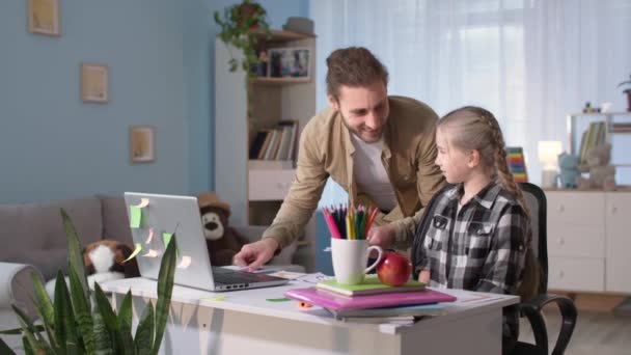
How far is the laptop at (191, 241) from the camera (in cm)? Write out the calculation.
Edge pixels: (139, 270), (288, 281)
Physical size: about 35.8 cm
Size in the image = sqrt((288 - 139)^2 + (281 - 270)^2) = 149 px
Focal length: about 880 px
Distance from the camera = focal length * physical size / size in the image = 880 * 35.8 / 149 = 211.4 cm
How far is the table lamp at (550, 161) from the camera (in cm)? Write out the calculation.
Edge pixels: (549, 140), (552, 188)
Physical size: about 29.6 cm
Size in the image = sqrt((552 - 549)^2 + (188 - 140)^2) = 48 px
Distance from the camera = focal length * physical size / size in the image = 880 * 29.6 / 48 = 542.7 cm
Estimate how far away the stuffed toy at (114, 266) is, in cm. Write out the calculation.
Edge pixels: (86, 273), (136, 261)
Physical size: about 23.4 cm
Size in the image = sqrt((136 - 86)^2 + (273 - 261)^2) = 51 px
Distance from the camera = focal length * physical size / size in the image = 880 * 23.4 / 51 = 403.8 cm
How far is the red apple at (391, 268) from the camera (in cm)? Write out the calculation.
Edge pixels: (393, 250), (393, 286)
Physical size: about 7.2 cm
Size in the image = 286 - 250 = 36 px
Distance from the camera = focal length * physical size / size in the image = 880 * 7.2 / 36 = 176.0 cm
